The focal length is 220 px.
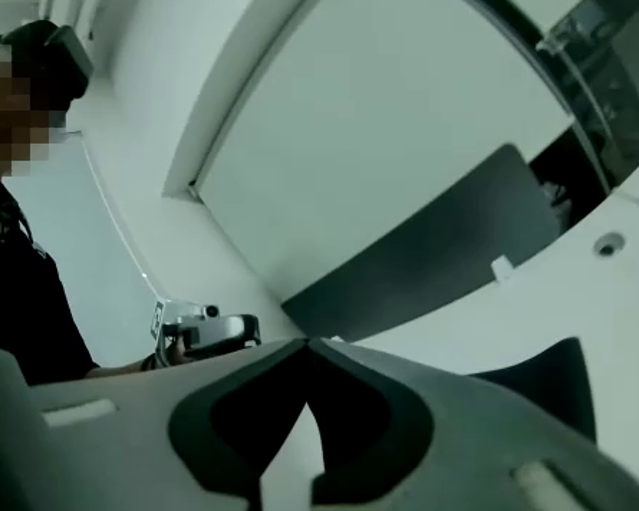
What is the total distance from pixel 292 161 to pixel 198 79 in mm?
461

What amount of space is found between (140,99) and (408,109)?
49.07 inches

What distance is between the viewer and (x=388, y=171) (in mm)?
600

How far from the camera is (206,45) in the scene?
0.486 metres

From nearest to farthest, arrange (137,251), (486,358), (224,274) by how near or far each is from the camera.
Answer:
(486,358)
(137,251)
(224,274)

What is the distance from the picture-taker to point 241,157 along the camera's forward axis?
2.593ft

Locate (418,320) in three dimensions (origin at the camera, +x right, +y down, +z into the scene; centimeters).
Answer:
(27.4, 18.4, 56.7)

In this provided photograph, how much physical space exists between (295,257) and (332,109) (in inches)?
22.26

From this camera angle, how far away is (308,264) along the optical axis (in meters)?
0.867

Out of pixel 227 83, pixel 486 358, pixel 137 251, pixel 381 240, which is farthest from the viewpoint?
pixel 137 251

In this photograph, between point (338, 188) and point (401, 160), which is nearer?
point (401, 160)

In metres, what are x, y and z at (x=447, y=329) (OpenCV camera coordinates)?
(0.297, 0.176, 0.458)

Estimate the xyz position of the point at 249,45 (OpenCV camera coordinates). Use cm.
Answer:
(-23.5, -70.9, 51.8)

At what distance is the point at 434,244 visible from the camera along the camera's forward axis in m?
0.466

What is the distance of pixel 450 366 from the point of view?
37.1cm

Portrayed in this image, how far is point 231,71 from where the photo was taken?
0.577 meters

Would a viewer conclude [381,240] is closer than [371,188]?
Yes

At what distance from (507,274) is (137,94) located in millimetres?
1665

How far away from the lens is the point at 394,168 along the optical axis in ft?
1.935

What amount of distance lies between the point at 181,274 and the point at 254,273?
1.130 feet

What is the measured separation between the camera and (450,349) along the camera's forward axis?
405mm

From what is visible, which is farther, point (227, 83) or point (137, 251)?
point (137, 251)

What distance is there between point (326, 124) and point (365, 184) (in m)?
0.230
